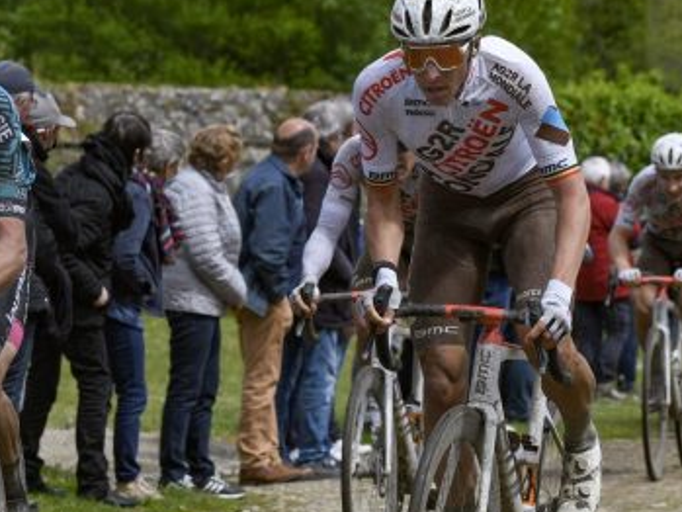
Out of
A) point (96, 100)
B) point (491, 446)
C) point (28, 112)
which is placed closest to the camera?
point (491, 446)

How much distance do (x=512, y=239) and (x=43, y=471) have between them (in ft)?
18.4

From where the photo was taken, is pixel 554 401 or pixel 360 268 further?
pixel 360 268

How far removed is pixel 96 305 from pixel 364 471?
6.81ft

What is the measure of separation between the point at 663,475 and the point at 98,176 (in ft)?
15.3

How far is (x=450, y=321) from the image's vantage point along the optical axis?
8.62 meters

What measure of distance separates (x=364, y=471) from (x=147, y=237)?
8.37 feet

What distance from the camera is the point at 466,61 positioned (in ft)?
27.7

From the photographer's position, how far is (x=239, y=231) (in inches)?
543

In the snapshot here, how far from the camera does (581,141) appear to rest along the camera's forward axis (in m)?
33.4

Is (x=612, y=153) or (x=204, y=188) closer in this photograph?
(x=204, y=188)

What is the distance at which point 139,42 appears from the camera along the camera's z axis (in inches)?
2070

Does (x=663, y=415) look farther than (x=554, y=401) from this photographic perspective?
Yes

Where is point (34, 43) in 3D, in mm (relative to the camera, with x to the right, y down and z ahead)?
(-6985, -4828, 54744)

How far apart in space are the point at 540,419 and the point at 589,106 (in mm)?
25499

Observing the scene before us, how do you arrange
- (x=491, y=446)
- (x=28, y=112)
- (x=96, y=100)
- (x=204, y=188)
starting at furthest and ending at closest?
1. (x=96, y=100)
2. (x=204, y=188)
3. (x=28, y=112)
4. (x=491, y=446)

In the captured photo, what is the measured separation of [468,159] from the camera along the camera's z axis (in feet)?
29.1

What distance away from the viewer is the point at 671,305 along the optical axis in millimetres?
15553

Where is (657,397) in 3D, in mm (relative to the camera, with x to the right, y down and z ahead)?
(2033, 910, 15299)

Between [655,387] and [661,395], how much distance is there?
7 centimetres

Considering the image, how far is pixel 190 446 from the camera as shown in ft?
45.6

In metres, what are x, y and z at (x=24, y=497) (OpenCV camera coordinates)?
(-1.09, 0.83, 8.28)

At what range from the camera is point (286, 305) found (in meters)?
14.2
